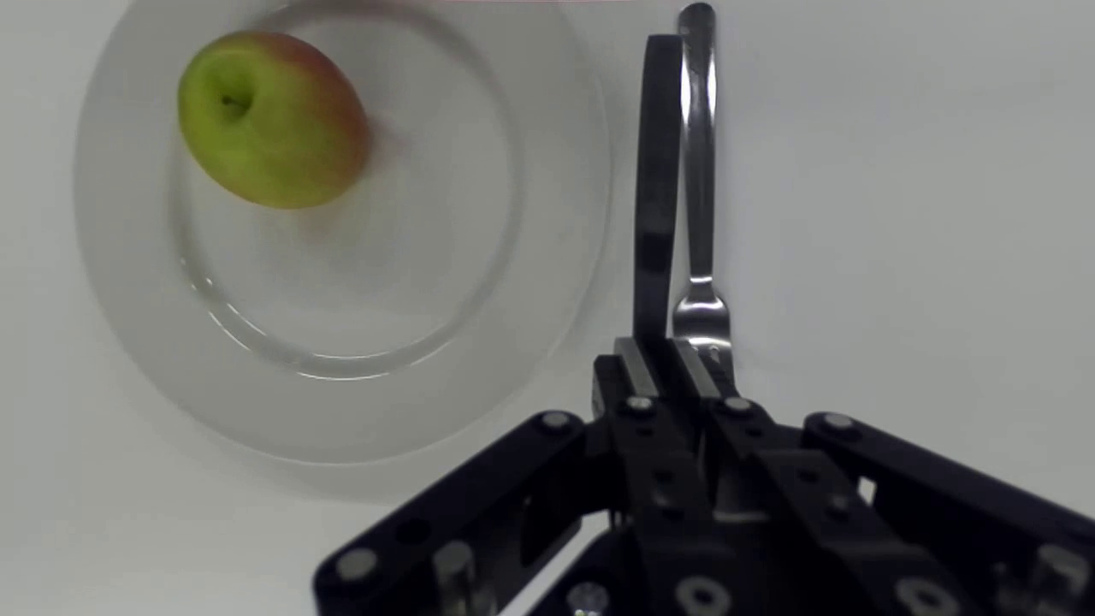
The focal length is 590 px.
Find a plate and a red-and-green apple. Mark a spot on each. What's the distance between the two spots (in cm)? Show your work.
Plate: at (340, 323), depth ≈ 28.0 cm
Red-and-green apple: at (271, 114), depth ≈ 21.5 cm
Gap across the image ≈ 7.9 cm
Depth gap = 28.0 - 21.5 = 6.5 cm
Distance = sqrt(gap across the image^2 + depth gap^2) = sqrt(7.9^2 + 6.5^2) = 10.2 cm
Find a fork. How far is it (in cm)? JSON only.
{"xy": [701, 313], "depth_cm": 26.1}
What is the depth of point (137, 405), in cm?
30.6
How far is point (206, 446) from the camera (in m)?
0.30
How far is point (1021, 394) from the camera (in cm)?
24.7
